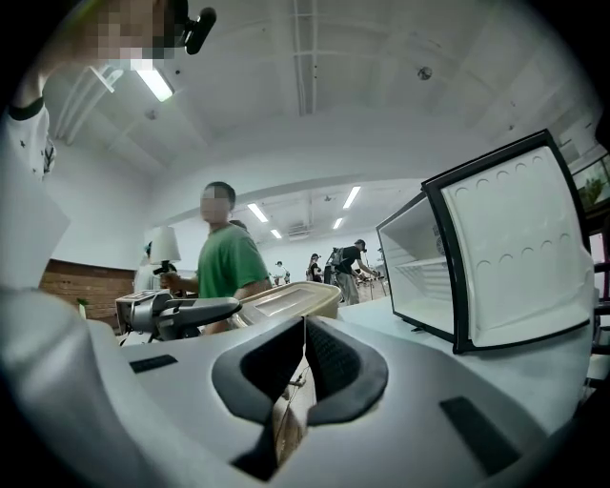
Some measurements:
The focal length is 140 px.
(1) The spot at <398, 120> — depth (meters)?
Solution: Approx. 1.632 m
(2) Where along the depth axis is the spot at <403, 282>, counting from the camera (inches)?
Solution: Approx. 23.5 in
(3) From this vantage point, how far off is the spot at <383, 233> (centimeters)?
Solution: Approx. 64.7 cm
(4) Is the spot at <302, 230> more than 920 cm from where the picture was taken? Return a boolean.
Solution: False
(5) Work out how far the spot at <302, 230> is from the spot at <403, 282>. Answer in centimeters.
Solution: Approx. 443.1 cm
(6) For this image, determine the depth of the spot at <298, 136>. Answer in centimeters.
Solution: Approx. 166.8 cm
